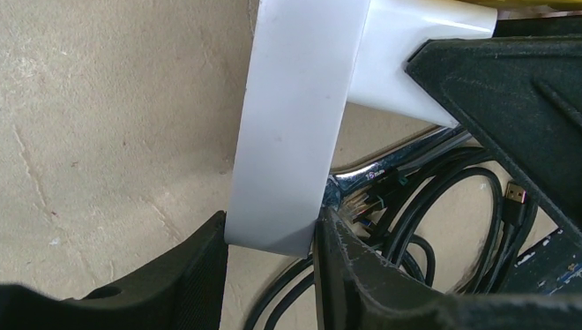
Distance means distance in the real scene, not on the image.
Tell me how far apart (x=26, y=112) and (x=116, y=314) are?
0.421ft

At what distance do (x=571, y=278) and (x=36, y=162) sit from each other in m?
0.44

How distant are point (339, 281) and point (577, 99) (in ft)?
0.26

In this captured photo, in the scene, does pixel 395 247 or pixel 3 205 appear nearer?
pixel 3 205

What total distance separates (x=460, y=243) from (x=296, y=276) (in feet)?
0.45

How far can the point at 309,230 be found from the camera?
13.0cm

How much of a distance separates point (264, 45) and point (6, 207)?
12.9 cm

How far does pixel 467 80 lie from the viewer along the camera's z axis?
4.13 inches

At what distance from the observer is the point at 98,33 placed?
0.479ft

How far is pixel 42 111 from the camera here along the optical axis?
0.15 meters

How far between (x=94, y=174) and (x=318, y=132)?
0.10 meters

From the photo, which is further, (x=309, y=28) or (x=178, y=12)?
(x=178, y=12)

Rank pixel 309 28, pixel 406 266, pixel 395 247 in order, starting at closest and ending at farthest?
pixel 309 28 < pixel 395 247 < pixel 406 266

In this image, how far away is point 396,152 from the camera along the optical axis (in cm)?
22.2

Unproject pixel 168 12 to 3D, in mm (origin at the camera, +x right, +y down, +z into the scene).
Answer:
(-50, -62, 153)

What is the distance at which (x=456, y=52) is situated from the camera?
10.2 cm

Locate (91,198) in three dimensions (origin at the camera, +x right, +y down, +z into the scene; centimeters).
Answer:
(-8.8, 1.4, 16.8)

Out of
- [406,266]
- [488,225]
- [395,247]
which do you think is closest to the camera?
[395,247]

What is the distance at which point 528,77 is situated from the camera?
99 millimetres

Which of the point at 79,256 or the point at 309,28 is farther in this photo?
the point at 79,256

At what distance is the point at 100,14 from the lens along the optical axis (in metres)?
0.14

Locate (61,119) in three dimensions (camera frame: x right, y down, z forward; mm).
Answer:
(-92, -18, 152)

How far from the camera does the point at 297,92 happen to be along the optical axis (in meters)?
0.12
